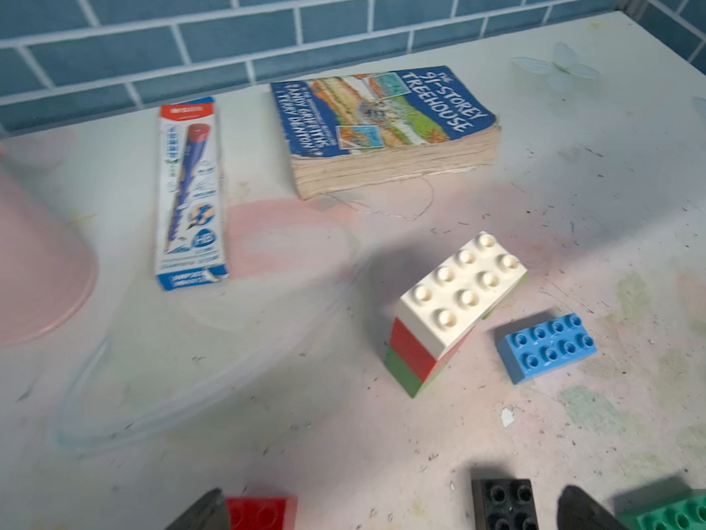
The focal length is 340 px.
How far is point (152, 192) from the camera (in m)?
0.295
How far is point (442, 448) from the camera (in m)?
0.226
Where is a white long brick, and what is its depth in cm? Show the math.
Location: (463, 287)
Opposite edges: (437, 267), (483, 316)
Apparent size = √((483 − 437)² + (316 − 267)²) = 67 px
Physical size ≈ 3.2 cm
Distance from the camera = focal length × physical size ÷ apparent size = 340 × 3.2 ÷ 67 = 16.2 cm
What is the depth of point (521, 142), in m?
0.373
